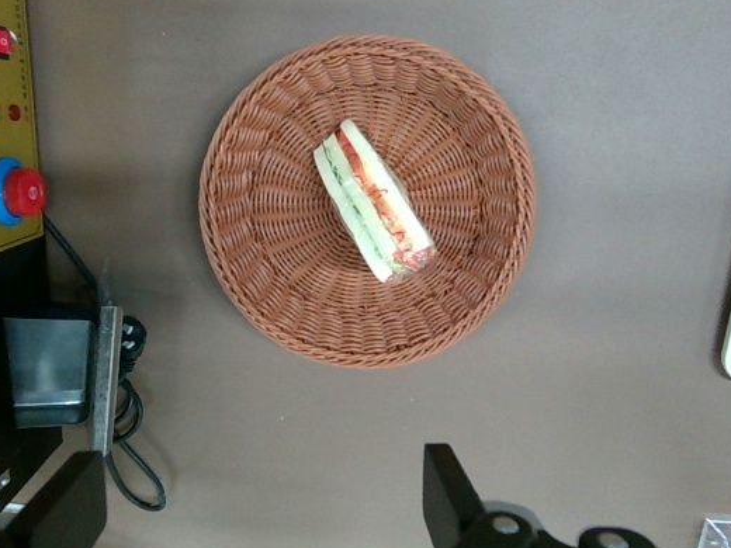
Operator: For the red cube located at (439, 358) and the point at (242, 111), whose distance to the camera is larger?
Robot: not in view
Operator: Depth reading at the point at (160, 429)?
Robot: 59.4 cm
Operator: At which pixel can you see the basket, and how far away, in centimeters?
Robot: (262, 239), 52.6 cm
